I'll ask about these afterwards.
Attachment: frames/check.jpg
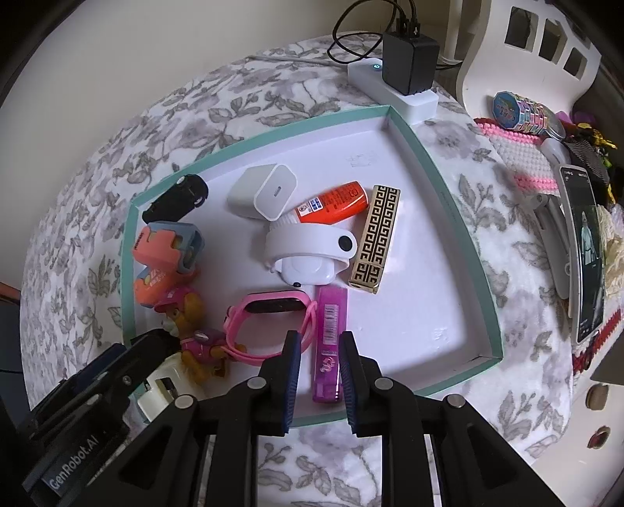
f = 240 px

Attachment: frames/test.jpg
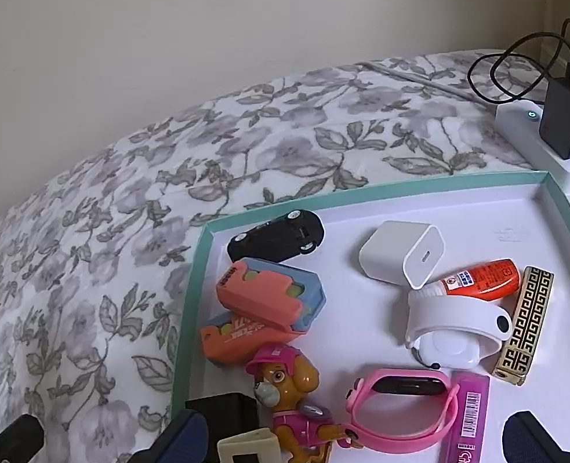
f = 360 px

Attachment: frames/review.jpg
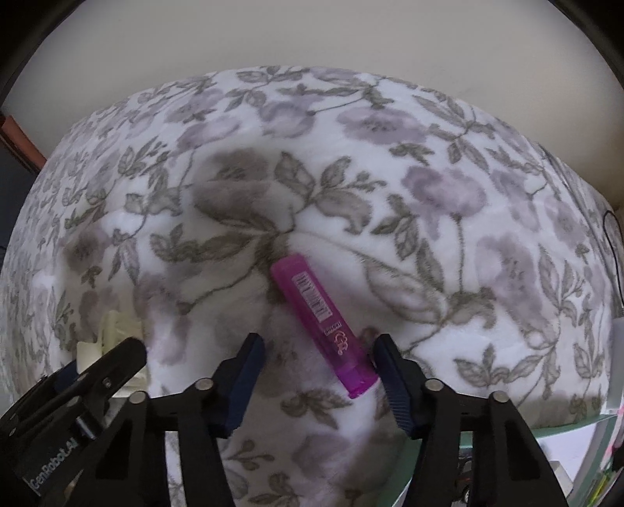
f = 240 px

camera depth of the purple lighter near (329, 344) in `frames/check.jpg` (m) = 0.153
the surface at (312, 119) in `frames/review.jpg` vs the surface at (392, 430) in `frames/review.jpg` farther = surface at (312, 119) in `frames/review.jpg`
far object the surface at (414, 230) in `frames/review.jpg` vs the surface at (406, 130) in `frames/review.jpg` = surface at (406, 130) in `frames/review.jpg`
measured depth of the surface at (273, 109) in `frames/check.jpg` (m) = 0.234
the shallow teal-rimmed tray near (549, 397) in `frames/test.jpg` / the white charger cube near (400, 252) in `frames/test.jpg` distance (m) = 0.132
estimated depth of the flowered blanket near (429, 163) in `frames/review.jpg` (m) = 0.153
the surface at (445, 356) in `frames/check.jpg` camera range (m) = 0.149
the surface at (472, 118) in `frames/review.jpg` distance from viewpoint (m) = 0.174
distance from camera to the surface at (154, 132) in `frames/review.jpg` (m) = 0.190
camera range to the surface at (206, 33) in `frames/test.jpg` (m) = 0.489
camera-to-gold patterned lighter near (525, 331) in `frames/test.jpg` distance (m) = 0.172
